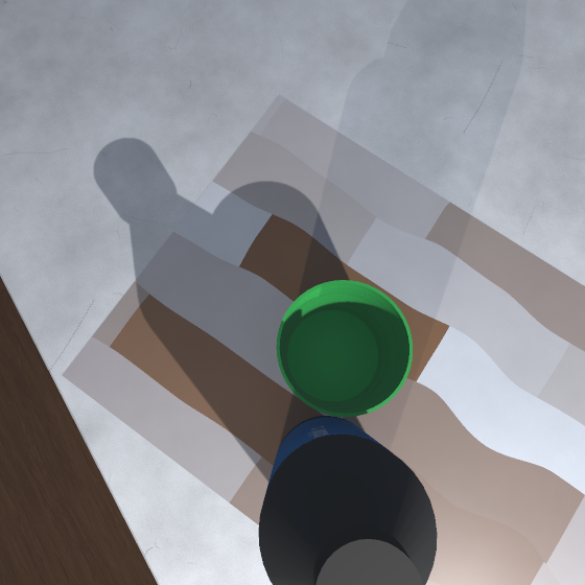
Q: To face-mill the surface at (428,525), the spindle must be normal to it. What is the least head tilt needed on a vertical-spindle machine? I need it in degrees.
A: 60
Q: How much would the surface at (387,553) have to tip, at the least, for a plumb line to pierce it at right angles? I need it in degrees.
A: 0
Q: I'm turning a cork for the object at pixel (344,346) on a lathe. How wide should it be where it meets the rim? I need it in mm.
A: 67
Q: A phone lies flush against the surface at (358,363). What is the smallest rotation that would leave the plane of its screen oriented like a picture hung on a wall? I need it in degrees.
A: 90
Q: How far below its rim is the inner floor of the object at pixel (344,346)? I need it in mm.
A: 81
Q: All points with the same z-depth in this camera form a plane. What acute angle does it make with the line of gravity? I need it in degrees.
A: 79
